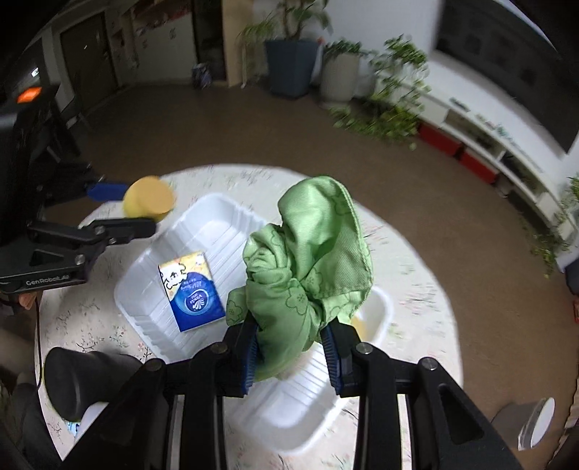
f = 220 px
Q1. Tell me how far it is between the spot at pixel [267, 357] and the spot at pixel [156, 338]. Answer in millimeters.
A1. 178 mm

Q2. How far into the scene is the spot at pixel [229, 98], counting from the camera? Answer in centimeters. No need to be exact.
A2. 155 cm

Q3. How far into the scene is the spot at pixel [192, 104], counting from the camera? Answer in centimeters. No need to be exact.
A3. 154 cm

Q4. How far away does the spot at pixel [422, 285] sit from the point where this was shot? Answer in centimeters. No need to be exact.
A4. 26 cm

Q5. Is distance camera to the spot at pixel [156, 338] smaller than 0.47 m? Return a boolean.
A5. true

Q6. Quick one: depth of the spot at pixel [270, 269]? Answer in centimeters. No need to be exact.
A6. 10 cm

